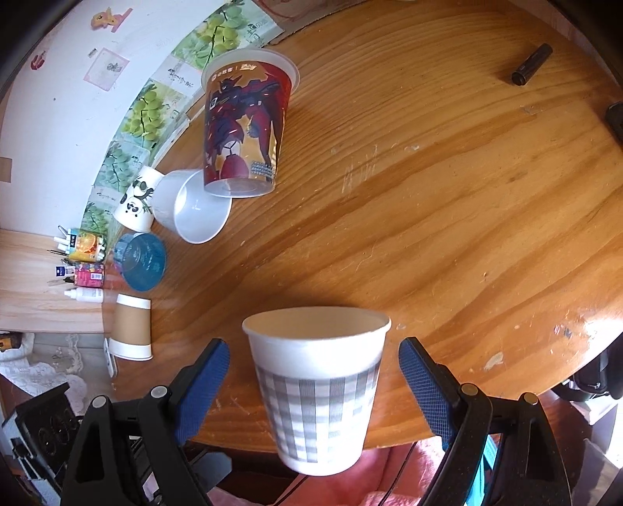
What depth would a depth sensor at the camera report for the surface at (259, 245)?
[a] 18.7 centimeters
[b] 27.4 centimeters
[a]

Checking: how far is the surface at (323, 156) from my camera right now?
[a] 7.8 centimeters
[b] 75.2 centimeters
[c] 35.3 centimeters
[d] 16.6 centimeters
[d]

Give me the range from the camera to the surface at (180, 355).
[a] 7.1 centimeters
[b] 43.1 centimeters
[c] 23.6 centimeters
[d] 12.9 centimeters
[c]

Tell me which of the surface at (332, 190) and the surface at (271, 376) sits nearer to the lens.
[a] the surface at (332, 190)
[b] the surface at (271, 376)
[b]

